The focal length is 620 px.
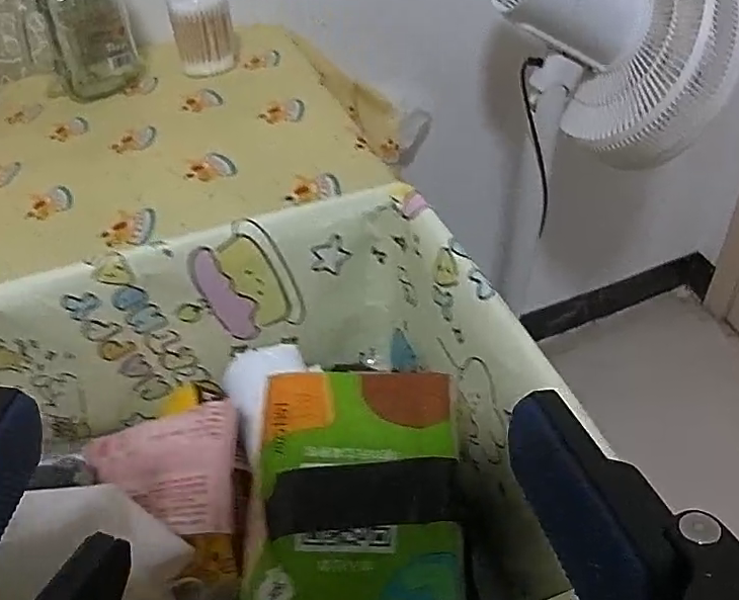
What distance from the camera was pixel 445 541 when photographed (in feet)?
0.477

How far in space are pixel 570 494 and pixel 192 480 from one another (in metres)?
0.113

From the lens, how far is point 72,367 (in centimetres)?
19.9

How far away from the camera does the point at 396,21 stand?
68.4cm

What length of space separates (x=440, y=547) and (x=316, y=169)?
301 millimetres

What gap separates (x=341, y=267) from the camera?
217 mm

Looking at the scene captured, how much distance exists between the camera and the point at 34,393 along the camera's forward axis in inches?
7.93

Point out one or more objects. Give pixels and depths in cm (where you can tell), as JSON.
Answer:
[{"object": "white floor fan", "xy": [634, 38], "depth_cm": 56.4}, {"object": "pink pack", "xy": [178, 474], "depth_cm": 17.2}, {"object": "white pack", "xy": [87, 524]}, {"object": "cotton-swab tub", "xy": [203, 33], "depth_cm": 50.5}, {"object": "glass jar", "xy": [87, 18]}, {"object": "cartoon-print storage box", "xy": [168, 302], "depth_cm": 20.1}]

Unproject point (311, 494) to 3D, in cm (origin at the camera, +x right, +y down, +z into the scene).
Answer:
(-1.3, 4.9, 15.1)

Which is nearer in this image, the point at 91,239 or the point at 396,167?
the point at 91,239

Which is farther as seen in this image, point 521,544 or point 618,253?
point 618,253

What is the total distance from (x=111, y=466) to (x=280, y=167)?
26.0cm

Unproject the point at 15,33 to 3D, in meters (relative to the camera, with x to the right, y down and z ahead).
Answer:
(-0.368, -0.277, 0.536)

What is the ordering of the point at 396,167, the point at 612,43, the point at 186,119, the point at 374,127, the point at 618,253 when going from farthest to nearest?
1. the point at 618,253
2. the point at 396,167
3. the point at 374,127
4. the point at 612,43
5. the point at 186,119

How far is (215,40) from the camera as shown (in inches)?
20.27

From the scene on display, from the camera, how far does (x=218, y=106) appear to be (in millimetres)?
480

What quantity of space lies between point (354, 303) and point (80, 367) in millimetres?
101

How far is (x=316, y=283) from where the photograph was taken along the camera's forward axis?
21.7 cm
